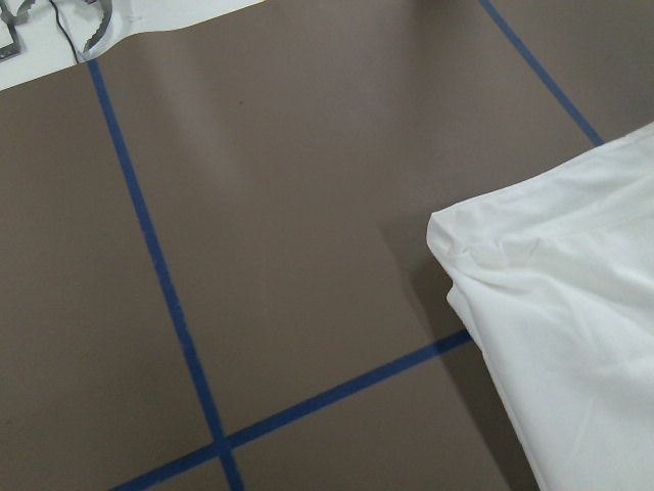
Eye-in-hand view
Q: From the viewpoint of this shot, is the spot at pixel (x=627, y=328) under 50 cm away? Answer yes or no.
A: yes
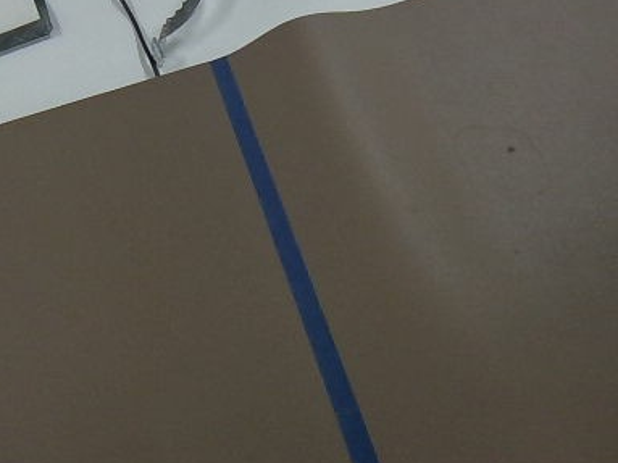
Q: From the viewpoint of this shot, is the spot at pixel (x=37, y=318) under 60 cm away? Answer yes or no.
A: yes
